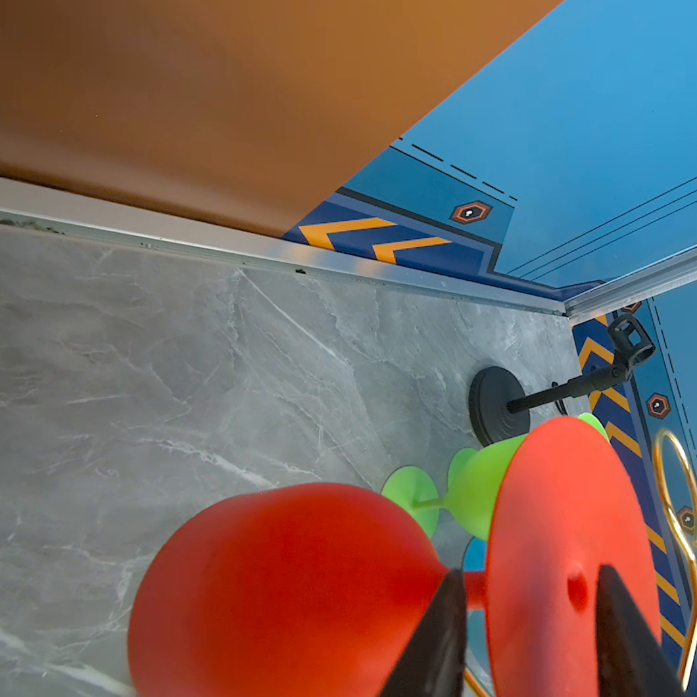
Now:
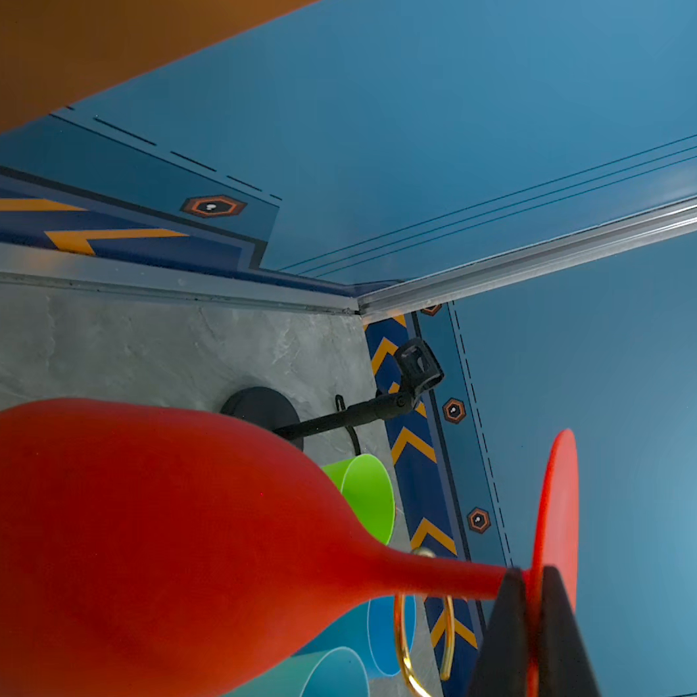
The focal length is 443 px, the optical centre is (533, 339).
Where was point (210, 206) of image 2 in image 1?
[468, 212]
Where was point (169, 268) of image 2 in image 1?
[436, 274]
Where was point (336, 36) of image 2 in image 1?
[572, 31]
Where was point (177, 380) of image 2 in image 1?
[445, 355]
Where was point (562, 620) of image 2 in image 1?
on the gripper
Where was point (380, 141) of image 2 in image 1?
[597, 128]
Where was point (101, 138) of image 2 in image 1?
[412, 160]
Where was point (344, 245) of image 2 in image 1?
[559, 243]
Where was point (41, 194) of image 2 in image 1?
[374, 214]
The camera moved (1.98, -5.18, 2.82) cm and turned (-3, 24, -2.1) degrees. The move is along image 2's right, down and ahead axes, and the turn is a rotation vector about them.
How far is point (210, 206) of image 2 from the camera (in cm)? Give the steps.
In image 1: (468, 212)
Lens distortion: small, but non-square pixels can throw off triangulation
Estimated depth: about 36.6 cm
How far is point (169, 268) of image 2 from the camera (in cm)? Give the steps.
In image 1: (436, 274)
Lens distortion: small
Corrected for the turn = (436, 274) rotated by (3, -24, 2.1) degrees = (208, 225)
Parallax in y = 225 - 268 = -43 px
Pixels from centre = 225 - 339 = -114 px
Depth = (focal length * move down - pixels from centre * move ahead) / parallax = (443 * (-5.18) - (-114) * 2.82) / (-43) = (-2294.74 - (-321.48)) / (-43) = -1973.26 / (-43) = 45.9 cm
